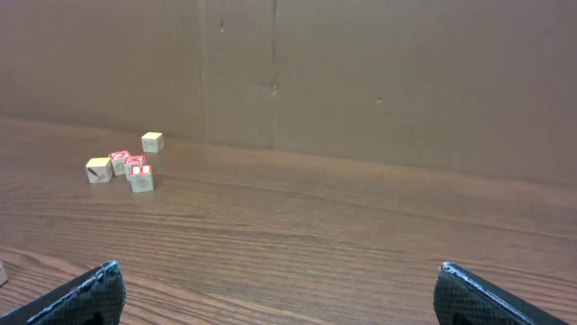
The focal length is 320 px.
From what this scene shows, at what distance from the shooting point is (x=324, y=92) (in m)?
0.592

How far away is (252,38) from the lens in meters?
0.577

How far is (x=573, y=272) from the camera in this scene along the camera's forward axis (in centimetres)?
37.3

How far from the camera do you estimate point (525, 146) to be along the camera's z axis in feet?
1.822

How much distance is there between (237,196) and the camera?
49.0 centimetres

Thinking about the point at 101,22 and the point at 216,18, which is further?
the point at 101,22

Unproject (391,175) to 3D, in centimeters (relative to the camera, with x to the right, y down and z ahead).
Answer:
(18.2, 2.3, 57.6)

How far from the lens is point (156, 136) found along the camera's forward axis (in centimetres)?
60.7

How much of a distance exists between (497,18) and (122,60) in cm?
68.2

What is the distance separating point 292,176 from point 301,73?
189mm

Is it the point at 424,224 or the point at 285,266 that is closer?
the point at 285,266

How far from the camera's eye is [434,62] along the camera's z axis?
0.532m

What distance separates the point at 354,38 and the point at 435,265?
0.373 metres

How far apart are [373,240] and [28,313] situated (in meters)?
0.388

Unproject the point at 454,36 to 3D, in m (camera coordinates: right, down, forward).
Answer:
(0.260, -0.198, 0.510)

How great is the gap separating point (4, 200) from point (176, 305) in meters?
0.348

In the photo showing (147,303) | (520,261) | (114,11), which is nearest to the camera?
(147,303)

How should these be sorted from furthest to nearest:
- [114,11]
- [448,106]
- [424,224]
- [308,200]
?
[114,11] → [448,106] → [308,200] → [424,224]

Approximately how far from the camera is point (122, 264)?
13.71 inches

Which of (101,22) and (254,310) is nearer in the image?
(254,310)

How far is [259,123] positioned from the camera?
2.115 ft

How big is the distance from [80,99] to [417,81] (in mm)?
730

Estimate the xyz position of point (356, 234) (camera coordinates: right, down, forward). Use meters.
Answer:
(0.087, 0.092, 0.420)
